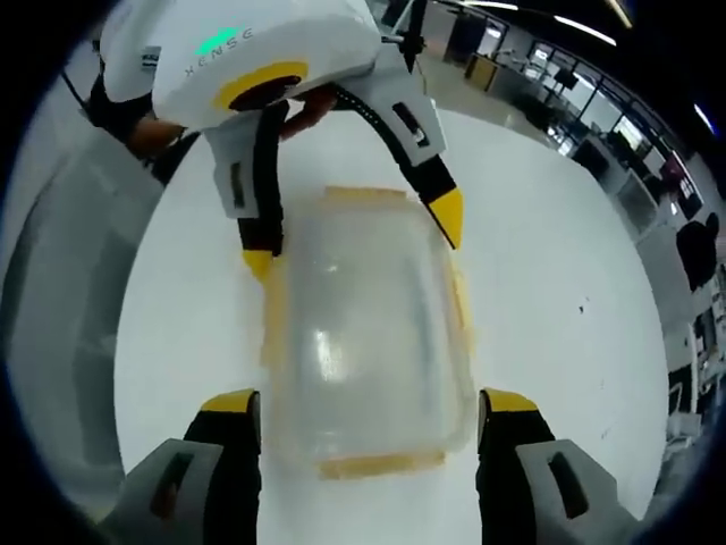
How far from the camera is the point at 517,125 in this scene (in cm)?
241.0

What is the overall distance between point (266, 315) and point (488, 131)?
58.7cm

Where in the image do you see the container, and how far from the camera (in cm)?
(363, 329), 17.7 cm

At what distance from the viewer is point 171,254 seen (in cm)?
20.0

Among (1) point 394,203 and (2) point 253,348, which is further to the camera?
(1) point 394,203

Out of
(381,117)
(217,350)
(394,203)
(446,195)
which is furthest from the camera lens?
(394,203)

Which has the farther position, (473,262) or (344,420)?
(473,262)

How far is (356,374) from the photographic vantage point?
16.4cm

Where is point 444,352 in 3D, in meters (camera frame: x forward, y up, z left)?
(0.178, -0.058, -0.061)

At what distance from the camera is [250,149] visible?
0.10 m

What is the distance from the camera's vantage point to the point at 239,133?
92mm

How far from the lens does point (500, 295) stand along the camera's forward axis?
0.23m

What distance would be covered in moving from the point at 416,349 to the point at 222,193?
0.560 ft

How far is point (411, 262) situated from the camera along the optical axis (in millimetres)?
203

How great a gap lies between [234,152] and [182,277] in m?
0.16

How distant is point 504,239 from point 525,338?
12.9 centimetres

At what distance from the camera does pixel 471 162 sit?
13.36 inches

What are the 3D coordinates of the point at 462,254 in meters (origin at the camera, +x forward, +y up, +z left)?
(0.246, 0.027, -0.104)
